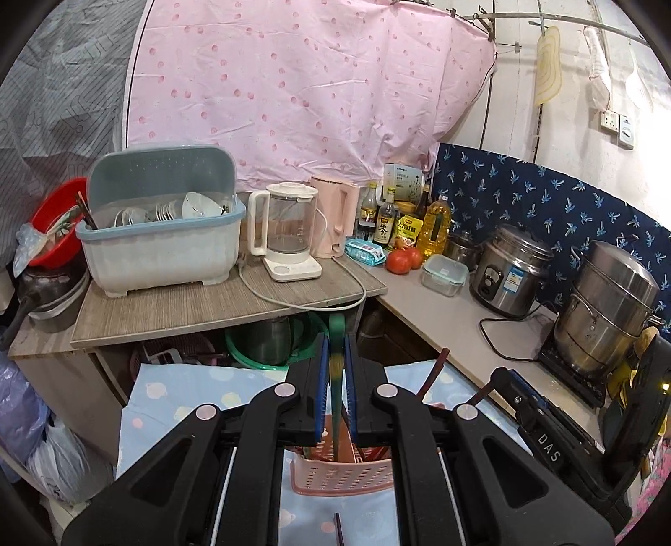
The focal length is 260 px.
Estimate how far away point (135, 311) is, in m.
0.425
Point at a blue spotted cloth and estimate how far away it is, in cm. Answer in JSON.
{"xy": [166, 393], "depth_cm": 35.0}
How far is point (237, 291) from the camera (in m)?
0.574
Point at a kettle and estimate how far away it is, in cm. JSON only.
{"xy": [339, 196], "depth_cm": 71.8}
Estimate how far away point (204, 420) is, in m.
0.054
